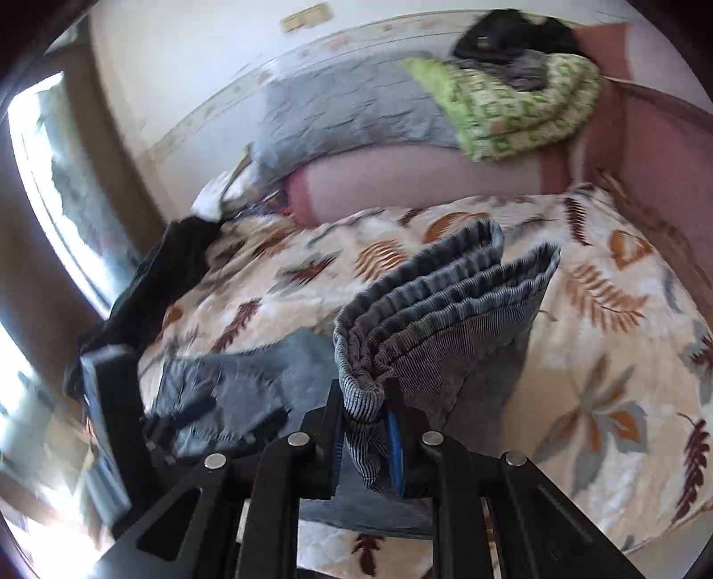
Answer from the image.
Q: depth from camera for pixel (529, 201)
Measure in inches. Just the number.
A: 20.0
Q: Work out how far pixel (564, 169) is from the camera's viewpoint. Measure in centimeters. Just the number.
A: 49.3
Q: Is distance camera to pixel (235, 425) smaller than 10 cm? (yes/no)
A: no
